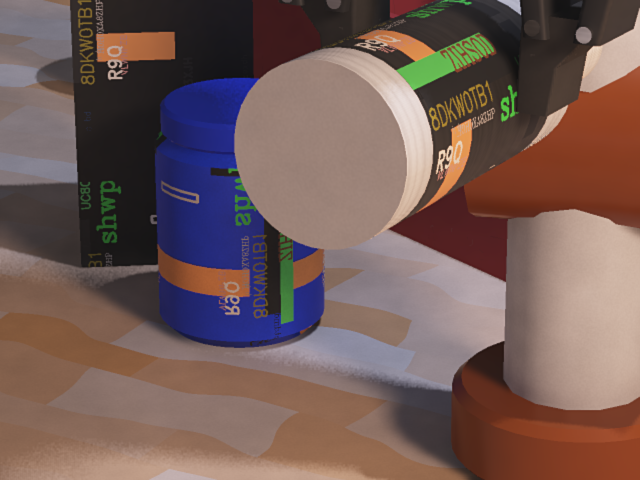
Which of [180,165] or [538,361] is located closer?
[538,361]

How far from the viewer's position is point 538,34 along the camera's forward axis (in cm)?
63.1

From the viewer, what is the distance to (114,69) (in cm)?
119.5

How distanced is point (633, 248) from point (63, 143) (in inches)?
21.01

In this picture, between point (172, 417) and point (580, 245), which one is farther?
point (172, 417)

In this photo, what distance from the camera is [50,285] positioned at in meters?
1.21

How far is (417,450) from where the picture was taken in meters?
1.03

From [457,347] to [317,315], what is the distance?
7.1cm

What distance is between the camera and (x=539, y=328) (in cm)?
98.5

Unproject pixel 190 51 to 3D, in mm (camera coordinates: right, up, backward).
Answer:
(-66, 96, -1195)

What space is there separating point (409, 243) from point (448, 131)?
659mm

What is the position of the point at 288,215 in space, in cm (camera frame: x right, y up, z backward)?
(-0.8, 0.6, -60.7)

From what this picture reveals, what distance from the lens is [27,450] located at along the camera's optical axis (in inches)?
40.78

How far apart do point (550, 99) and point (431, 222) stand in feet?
2.02

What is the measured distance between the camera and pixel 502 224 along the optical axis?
120.5 centimetres

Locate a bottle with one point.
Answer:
[386,121]

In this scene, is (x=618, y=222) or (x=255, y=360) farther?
(x=255, y=360)

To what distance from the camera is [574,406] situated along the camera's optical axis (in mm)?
991
